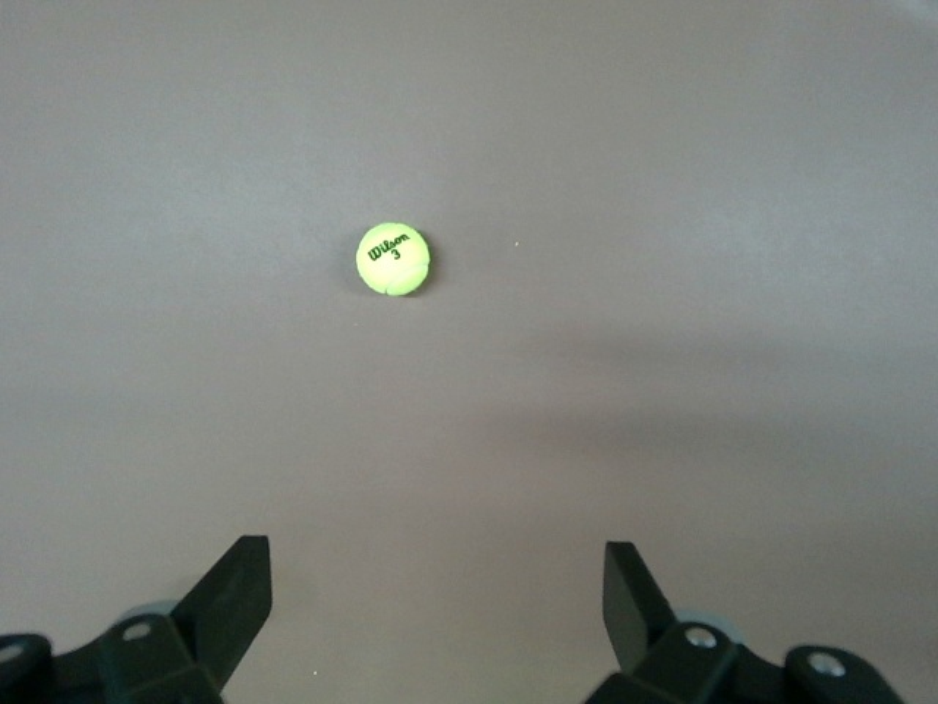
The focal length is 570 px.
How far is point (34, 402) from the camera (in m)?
0.59
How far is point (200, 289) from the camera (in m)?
0.58
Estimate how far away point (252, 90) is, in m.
0.55
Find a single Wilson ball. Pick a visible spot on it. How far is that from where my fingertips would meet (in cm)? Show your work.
Where the fingertips would meet: at (437, 573), depth ≈ 16.4 cm
Single Wilson ball: at (394, 258), depth ≈ 51.6 cm
Ahead = object depth − fingertip depth = 51.6 − 16.4 = 35.2 cm
Right of the fingertips ≈ -6.1 cm
Down from the fingertips ≈ -15.2 cm
Straight-line distance = √(ahead² + right² + down²) = √(35.2² + (-6.1)² + (-15.2)²) = 38.8 cm
